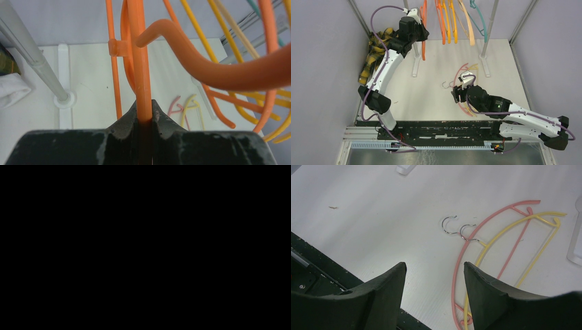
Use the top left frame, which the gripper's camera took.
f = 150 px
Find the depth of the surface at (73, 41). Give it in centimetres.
Around 50.4 centimetres.
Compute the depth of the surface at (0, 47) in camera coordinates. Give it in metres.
That's 0.380 metres.
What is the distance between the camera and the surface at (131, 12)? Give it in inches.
The camera is 3.4 inches from the surface at (131, 12).
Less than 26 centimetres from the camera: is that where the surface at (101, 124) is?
Nope
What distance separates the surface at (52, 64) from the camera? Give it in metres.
I'd say 0.466 metres.
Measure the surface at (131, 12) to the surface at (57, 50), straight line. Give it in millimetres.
approx 498 millimetres
